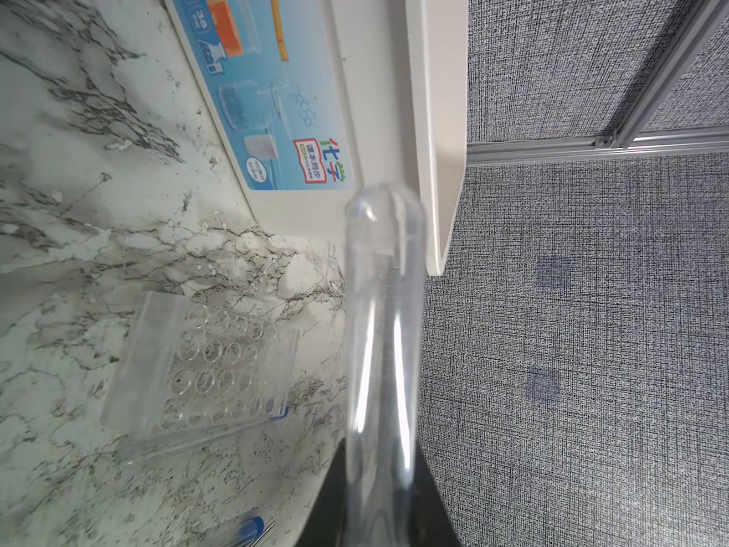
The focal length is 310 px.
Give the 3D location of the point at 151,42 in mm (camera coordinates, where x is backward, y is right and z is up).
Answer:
(-197, -132, 134)

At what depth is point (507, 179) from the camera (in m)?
0.743

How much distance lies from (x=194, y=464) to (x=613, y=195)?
85.1 centimetres

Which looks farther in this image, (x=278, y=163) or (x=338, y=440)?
(x=338, y=440)

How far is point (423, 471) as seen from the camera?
0.224ft

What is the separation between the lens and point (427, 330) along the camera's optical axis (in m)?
0.743

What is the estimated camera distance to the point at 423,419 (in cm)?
70.6

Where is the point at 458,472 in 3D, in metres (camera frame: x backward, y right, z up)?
(-0.661, 0.208, -0.411)

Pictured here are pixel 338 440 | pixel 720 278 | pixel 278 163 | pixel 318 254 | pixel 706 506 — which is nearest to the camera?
pixel 278 163

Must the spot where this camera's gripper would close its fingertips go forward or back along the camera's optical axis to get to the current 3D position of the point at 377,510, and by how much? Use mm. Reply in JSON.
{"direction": "back", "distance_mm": 29}

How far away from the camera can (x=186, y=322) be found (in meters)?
0.224

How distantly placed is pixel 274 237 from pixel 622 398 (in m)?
0.710

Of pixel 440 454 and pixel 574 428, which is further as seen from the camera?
pixel 440 454

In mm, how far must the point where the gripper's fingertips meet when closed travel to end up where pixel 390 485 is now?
28

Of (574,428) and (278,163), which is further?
(574,428)

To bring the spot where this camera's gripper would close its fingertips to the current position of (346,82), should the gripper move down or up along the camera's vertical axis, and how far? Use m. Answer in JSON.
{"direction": "up", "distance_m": 0.155}

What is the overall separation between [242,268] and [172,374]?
0.095m

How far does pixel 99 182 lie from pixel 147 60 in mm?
79

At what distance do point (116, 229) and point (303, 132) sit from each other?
0.408ft

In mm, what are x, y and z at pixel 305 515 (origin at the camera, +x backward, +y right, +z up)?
(-397, -77, -297)

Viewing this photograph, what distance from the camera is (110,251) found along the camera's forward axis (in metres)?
0.181

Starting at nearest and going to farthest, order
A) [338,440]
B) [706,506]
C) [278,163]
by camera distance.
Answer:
[278,163] → [338,440] → [706,506]

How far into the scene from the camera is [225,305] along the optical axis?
0.260 metres

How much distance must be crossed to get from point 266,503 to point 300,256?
0.818ft

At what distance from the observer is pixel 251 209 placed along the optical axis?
0.273 m

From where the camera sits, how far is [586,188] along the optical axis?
678 mm

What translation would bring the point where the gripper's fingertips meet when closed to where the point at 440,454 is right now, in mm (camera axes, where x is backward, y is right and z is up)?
(-587, 172, -331)
